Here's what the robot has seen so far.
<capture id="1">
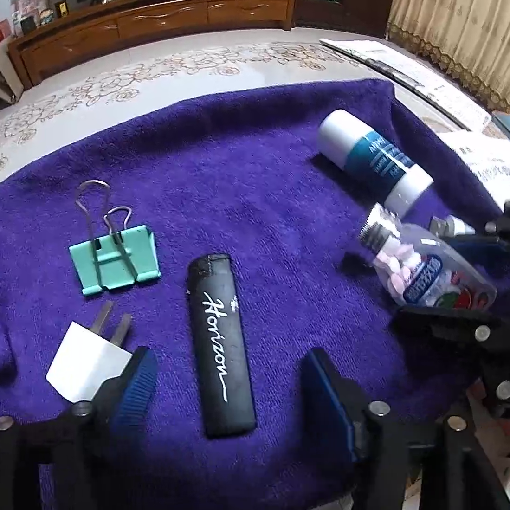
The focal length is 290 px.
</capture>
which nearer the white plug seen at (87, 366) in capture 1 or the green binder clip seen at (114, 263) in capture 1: The white plug
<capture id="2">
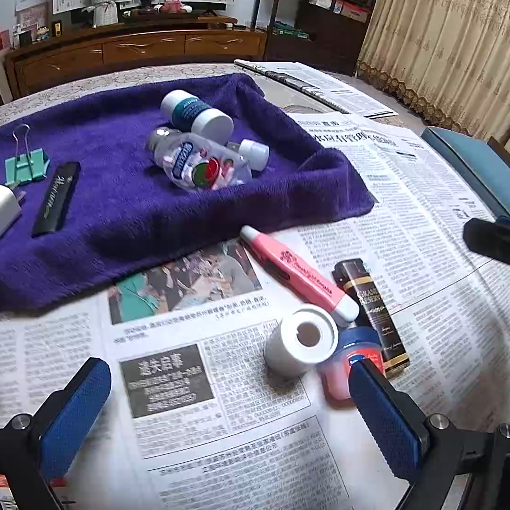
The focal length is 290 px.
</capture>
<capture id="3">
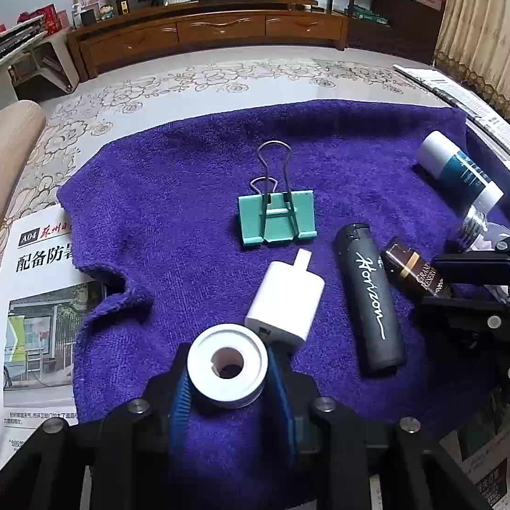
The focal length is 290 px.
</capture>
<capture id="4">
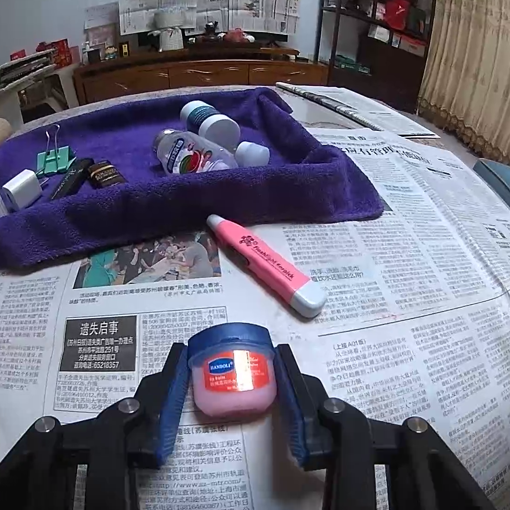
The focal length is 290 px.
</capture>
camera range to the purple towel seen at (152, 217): 6 inches
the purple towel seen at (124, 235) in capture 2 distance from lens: 6 inches
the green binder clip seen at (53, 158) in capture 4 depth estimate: 9 inches
